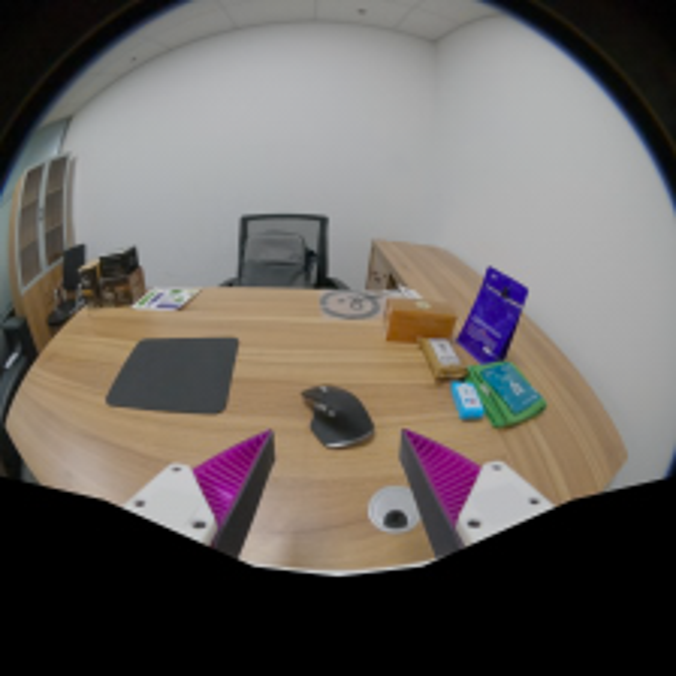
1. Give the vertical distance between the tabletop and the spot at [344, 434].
roughly 16mm
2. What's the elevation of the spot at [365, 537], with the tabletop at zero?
roughly 0mm
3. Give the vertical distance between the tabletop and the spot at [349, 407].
roughly 32mm
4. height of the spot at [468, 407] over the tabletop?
roughly 21mm
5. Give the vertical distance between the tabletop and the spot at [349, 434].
roughly 17mm
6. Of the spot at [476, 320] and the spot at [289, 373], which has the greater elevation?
the spot at [476, 320]
